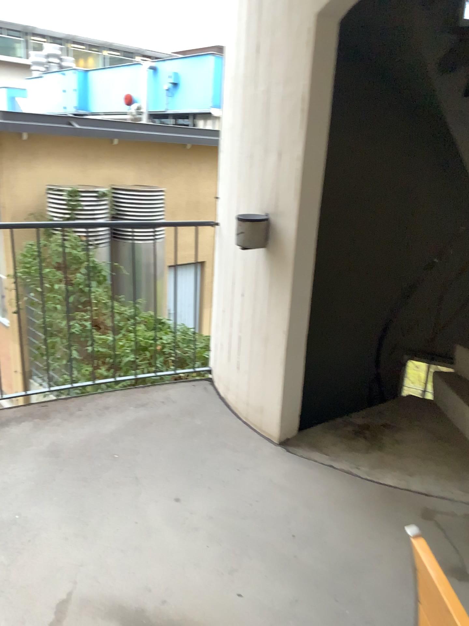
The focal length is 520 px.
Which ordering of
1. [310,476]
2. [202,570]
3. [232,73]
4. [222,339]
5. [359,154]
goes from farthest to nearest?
[359,154] → [222,339] → [232,73] → [310,476] → [202,570]

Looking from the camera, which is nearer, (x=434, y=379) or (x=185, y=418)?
(x=185, y=418)

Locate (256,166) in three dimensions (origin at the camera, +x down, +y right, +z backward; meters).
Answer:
(-0.68, 0.11, -2.52)

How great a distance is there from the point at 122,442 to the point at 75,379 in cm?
64

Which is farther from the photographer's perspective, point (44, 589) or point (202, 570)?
point (202, 570)

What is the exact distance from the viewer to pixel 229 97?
2764mm

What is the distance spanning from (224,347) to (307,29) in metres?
1.68

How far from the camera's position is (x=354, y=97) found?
436 cm

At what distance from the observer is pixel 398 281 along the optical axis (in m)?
4.86

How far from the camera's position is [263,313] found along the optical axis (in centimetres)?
261

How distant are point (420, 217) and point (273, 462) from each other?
3036 millimetres

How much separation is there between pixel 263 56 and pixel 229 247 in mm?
978

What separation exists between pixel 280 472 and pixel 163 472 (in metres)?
0.56

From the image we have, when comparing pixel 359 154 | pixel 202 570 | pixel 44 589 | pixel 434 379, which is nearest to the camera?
pixel 44 589

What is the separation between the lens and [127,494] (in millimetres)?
2234

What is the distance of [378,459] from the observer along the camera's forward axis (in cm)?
263

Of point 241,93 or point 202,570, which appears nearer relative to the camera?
point 202,570

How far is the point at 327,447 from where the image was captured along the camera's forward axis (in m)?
2.70

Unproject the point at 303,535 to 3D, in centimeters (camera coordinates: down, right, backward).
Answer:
(91, 28, -207)

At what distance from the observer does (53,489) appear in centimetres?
223

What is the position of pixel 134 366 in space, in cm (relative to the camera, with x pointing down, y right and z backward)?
(38, -62, -323)

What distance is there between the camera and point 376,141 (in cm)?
453

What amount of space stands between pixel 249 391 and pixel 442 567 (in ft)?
4.16
